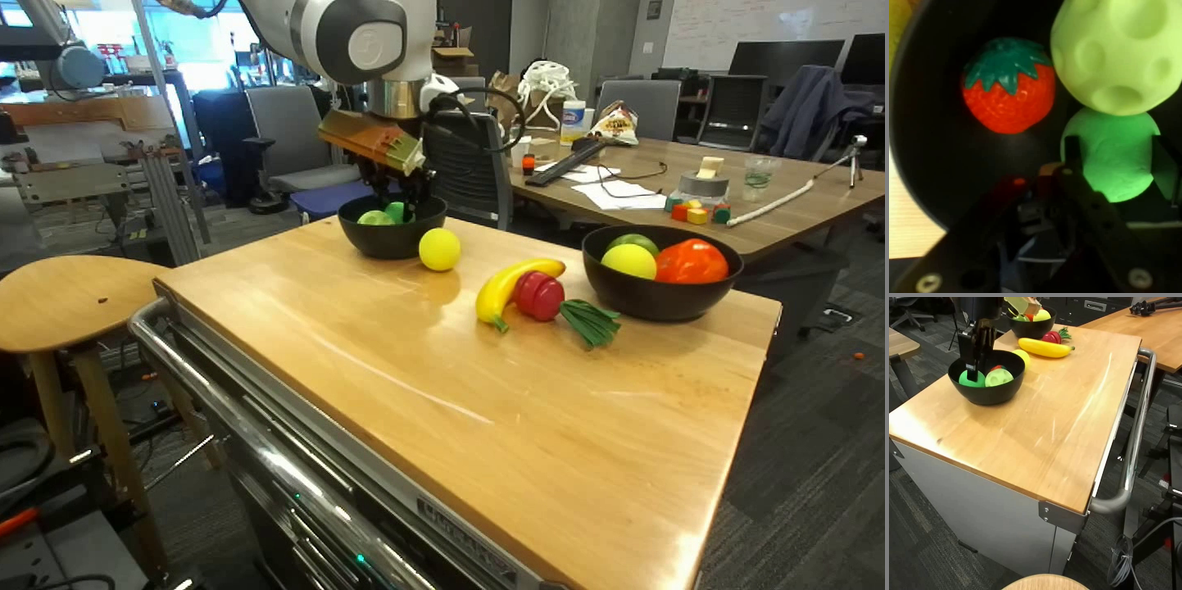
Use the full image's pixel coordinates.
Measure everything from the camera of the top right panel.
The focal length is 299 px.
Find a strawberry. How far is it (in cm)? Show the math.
Location: (1012, 99)
Endpoints: (961, 85), (1054, 85)
Apparent size = 1054 − 961 = 93 px
Real size ≈ 4.4 cm
Depth = focal length × real size / apparent size = 299 × 4.4 / 93 = 14.1 cm
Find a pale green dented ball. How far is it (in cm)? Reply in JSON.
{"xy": [1125, 57], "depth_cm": 11.4}
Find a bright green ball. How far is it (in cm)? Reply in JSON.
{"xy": [1118, 175], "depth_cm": 15.6}
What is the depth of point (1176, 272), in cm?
7.7
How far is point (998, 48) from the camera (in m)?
0.14
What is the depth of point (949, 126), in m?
0.15
